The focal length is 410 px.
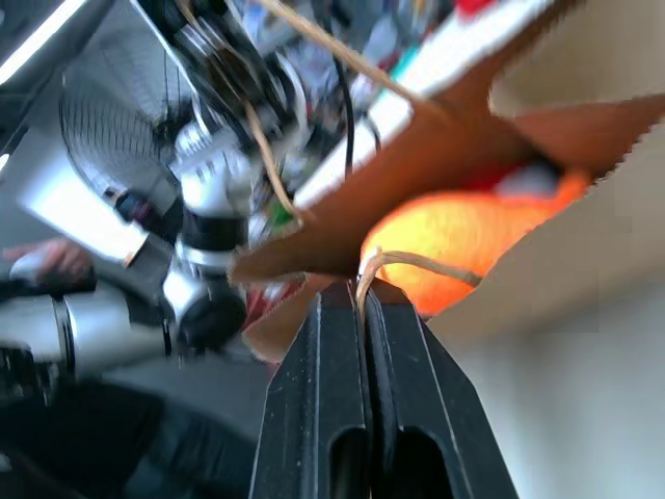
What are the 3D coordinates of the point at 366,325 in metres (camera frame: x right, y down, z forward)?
(0.007, 0.015, 0.076)

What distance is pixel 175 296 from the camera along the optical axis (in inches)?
12.89

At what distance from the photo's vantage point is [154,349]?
0.35m

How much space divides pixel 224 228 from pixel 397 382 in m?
0.28

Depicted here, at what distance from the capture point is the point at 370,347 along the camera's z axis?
0.07m

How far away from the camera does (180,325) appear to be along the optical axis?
1.068 ft

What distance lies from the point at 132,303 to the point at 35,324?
6.9cm

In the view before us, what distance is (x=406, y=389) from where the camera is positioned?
6.0 centimetres

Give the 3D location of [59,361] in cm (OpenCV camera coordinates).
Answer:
(-20.5, 8.7, 31.1)

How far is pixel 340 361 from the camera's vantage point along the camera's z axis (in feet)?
0.21

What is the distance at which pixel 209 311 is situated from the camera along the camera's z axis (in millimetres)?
329

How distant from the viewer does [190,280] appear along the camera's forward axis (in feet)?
1.07

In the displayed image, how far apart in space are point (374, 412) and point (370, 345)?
1.2 cm

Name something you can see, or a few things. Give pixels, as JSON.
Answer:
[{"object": "orange plush toy", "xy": [458, 234]}]

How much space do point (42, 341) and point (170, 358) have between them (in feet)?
0.32
